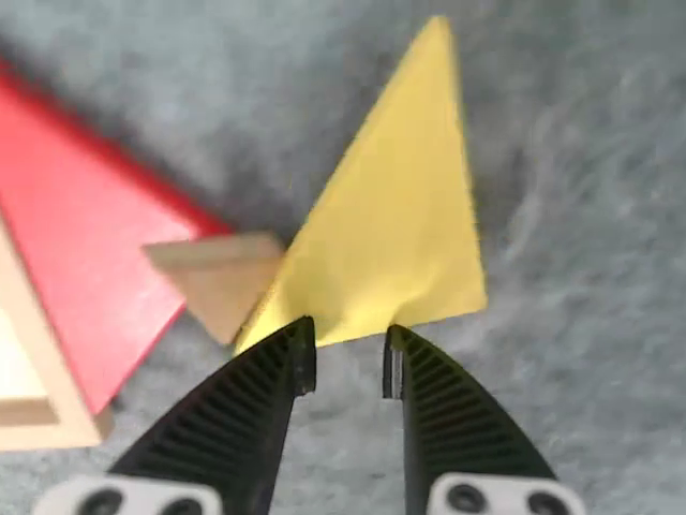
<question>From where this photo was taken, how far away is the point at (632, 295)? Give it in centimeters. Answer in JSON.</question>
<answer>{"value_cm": 11.4}</answer>
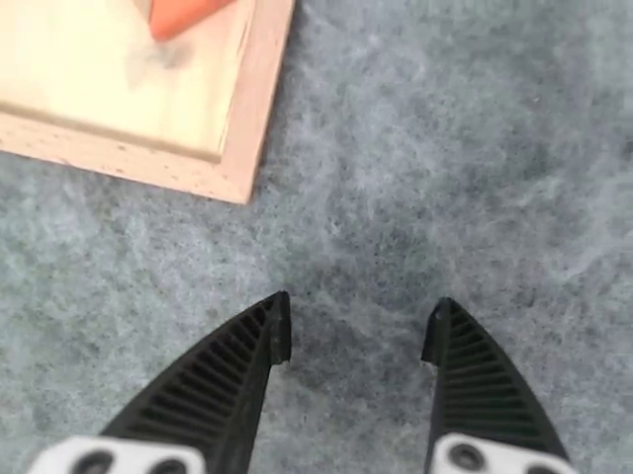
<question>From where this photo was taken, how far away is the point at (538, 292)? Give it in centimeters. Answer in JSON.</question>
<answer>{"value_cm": 14.1}</answer>
